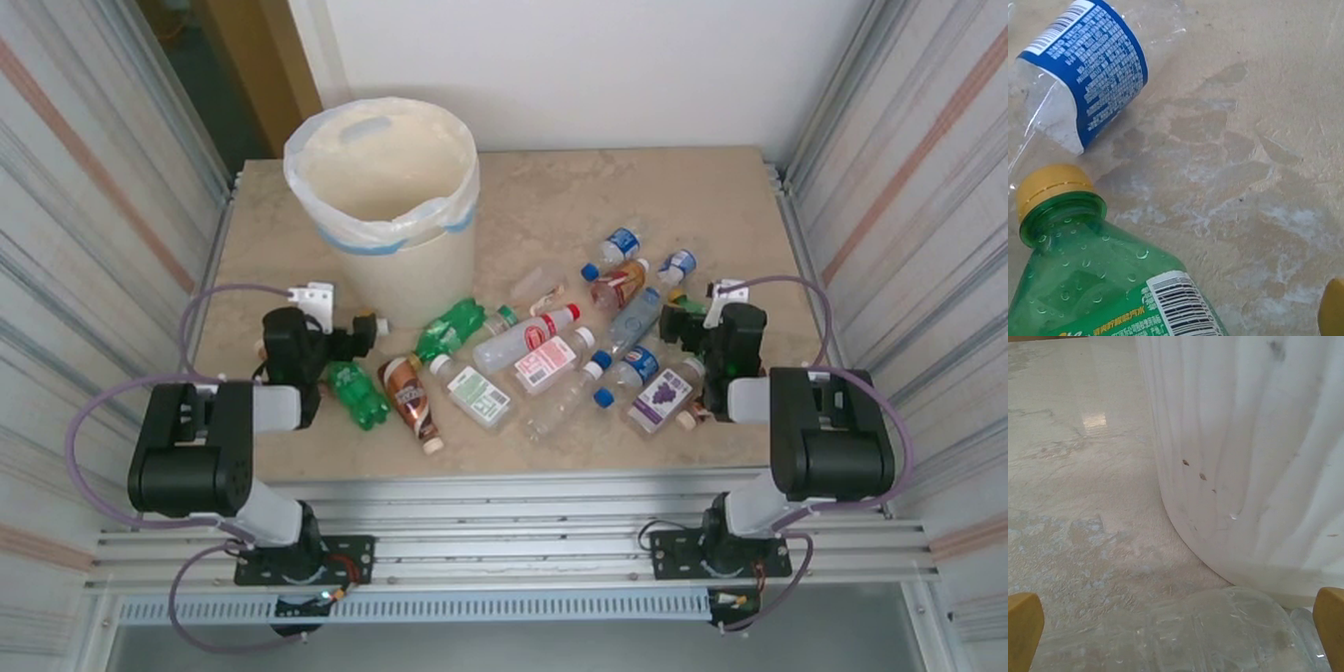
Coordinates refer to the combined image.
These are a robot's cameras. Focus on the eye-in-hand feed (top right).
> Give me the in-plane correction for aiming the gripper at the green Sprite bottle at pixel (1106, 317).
Left: 0.005m; down: 0.005m.
